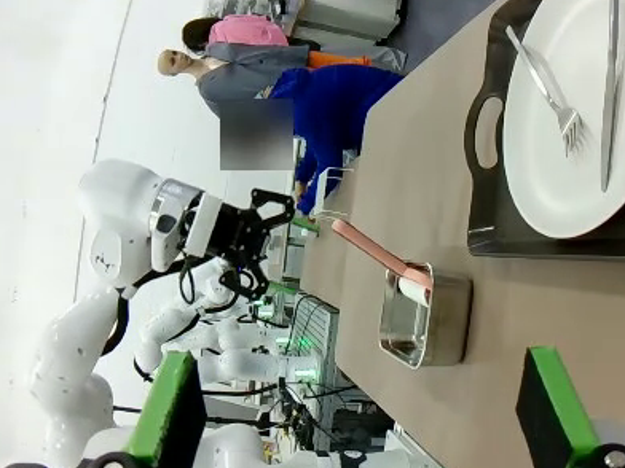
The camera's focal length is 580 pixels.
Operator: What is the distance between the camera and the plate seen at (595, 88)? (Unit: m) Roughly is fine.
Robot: The plate seen at (595, 88) is at a depth of 0.44 m.
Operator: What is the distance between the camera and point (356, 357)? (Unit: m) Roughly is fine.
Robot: Point (356, 357) is at a depth of 1.11 m.
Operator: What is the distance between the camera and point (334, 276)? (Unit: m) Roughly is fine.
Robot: Point (334, 276) is at a depth of 2.33 m.
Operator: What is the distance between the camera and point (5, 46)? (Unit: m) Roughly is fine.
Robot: Point (5, 46) is at a depth of 4.02 m.
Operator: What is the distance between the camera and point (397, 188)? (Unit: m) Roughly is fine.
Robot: Point (397, 188) is at a depth of 1.01 m.
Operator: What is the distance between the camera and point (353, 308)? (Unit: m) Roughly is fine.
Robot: Point (353, 308) is at a depth of 1.20 m.
